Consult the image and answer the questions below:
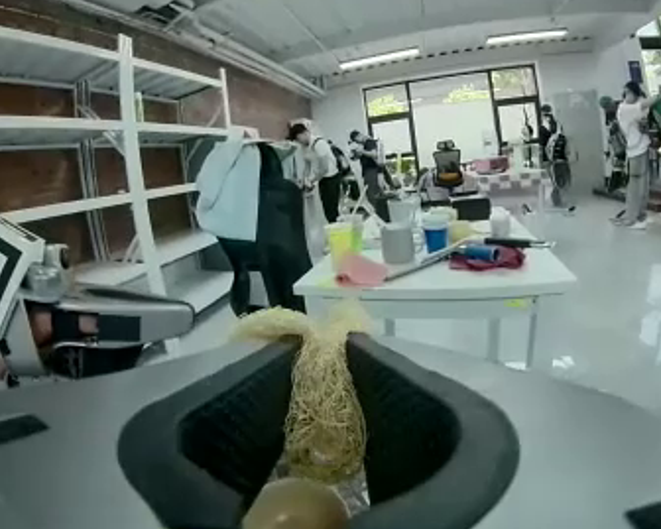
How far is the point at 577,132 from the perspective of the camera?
12.091ft

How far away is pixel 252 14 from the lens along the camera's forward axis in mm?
2517

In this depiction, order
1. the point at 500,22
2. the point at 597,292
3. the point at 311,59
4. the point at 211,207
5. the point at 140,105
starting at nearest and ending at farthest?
1. the point at 211,207
2. the point at 140,105
3. the point at 597,292
4. the point at 500,22
5. the point at 311,59

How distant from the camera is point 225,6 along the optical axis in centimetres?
225.1

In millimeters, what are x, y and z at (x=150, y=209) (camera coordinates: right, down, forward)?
(-1530, -406, 2265)

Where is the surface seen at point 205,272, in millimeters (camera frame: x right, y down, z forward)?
(-1170, 105, 2719)

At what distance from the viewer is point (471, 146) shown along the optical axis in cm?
438.3

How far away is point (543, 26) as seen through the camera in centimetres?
274.2

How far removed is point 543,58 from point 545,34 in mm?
1080

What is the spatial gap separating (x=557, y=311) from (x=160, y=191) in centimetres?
261.9

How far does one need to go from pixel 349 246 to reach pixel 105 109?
2260 millimetres

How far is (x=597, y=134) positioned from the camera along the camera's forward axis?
11.767ft

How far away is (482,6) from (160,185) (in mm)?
4322

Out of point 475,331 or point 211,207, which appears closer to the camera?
point 211,207

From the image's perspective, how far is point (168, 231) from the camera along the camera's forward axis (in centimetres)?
246.2

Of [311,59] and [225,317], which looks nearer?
[225,317]

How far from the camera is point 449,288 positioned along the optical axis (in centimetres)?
59.3

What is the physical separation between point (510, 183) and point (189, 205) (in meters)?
2.88

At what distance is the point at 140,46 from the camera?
6.159ft

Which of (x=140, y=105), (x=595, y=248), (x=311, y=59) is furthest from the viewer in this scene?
(x=311, y=59)

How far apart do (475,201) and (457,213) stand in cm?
8.2

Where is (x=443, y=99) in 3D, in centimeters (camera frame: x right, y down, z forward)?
(192.0, -265.4, 420.7)
